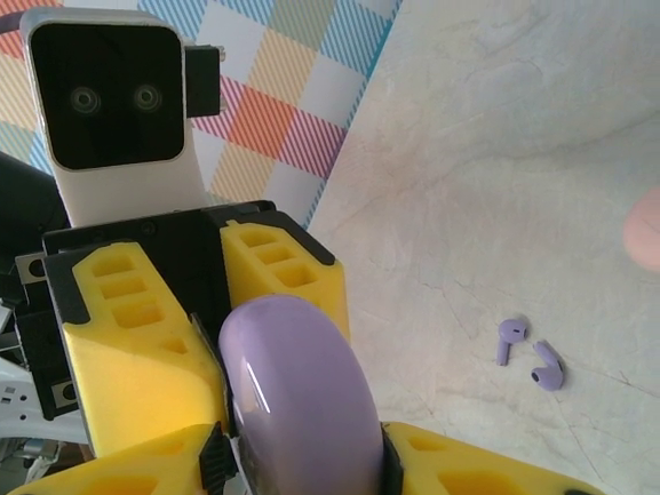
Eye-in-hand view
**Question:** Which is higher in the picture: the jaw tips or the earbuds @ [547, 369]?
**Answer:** the earbuds @ [547, 369]

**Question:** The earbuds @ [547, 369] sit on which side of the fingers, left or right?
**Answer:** right

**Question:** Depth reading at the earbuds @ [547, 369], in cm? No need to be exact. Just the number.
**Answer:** 26

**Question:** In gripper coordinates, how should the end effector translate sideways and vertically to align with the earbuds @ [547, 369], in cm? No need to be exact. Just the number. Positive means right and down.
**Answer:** (15, 9)

